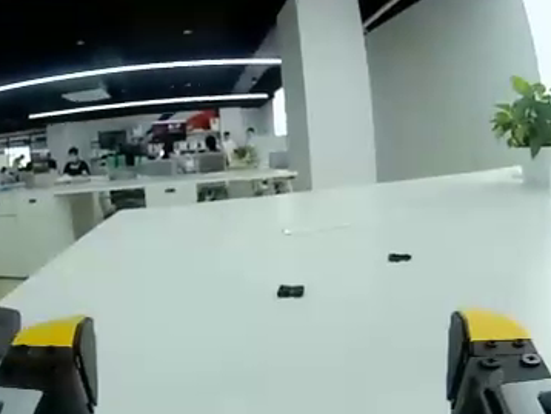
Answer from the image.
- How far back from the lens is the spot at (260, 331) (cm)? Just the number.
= 28.5
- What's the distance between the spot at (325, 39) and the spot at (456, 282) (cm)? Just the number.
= 313.5
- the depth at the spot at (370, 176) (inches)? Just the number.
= 130.5
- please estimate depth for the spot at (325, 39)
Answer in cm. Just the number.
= 291.7
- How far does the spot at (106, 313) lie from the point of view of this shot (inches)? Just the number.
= 12.4
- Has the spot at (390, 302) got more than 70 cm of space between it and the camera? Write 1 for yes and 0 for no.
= 0
